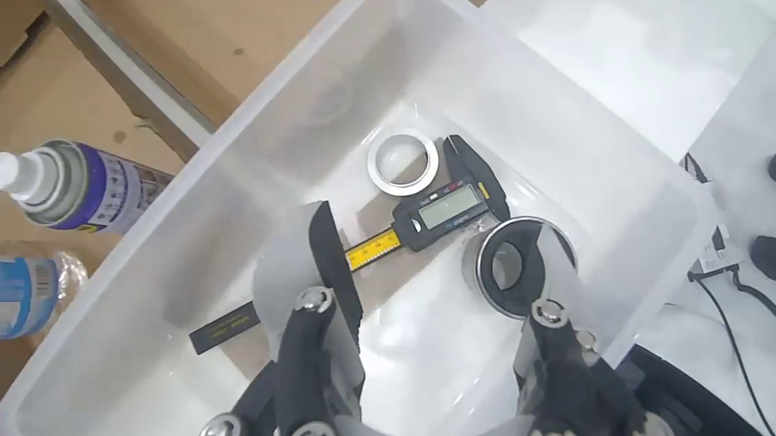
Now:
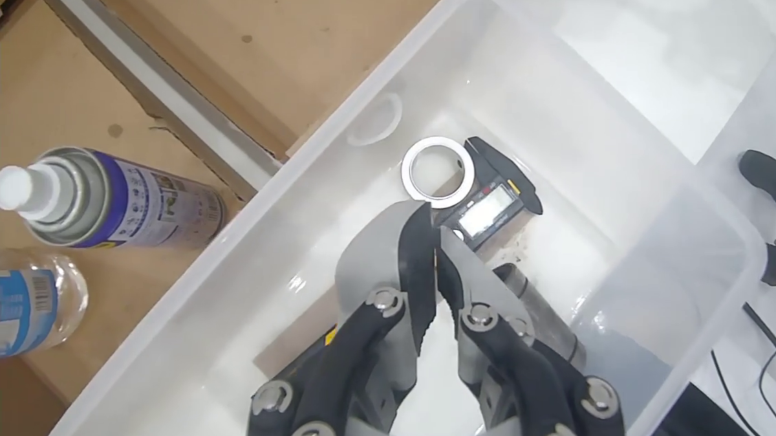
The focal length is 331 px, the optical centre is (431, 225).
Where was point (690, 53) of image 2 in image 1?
[675, 41]
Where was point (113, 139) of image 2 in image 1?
[116, 144]
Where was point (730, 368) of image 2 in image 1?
[762, 384]
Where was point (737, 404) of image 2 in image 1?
[770, 422]
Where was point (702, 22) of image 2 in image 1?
[687, 9]
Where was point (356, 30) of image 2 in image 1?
hidden
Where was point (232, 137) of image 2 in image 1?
hidden
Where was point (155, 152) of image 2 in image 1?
[153, 155]
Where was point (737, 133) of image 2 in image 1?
[765, 136]
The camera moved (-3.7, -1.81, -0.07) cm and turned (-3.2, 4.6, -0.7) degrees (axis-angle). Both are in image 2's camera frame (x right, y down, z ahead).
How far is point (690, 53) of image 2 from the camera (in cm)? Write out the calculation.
In image 1: (675, 41)
Lens distortion: too large to triangulate
Depth ~ 26.1 cm
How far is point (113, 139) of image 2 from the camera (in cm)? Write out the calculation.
In image 1: (116, 144)
Lens distortion: too large to triangulate
Depth ~ 21.9 cm
